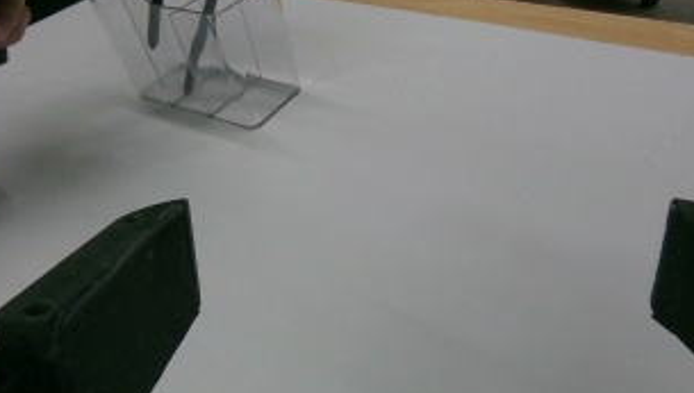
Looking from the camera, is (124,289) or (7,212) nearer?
(124,289)

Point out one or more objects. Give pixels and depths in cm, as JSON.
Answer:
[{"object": "organizer", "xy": [240, 39], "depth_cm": 31.2}]

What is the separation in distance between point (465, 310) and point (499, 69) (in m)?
0.212

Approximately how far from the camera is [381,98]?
357 mm

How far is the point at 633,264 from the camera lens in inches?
8.99

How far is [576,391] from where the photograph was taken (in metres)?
0.192

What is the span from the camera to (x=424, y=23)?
43.1cm

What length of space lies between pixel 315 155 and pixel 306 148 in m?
0.010

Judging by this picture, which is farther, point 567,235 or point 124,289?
point 567,235

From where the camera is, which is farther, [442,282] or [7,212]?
[7,212]

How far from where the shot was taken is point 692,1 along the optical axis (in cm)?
160.6

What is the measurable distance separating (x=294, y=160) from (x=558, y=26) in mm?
288

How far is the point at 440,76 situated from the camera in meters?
0.368

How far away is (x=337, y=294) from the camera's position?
242 mm

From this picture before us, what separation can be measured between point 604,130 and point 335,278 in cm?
19.2

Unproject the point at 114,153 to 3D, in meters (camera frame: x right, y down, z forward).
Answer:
(-0.160, -0.030, 0.353)

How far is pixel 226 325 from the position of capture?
239 millimetres

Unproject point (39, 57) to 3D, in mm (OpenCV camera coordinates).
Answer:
(-291, -133, 485)
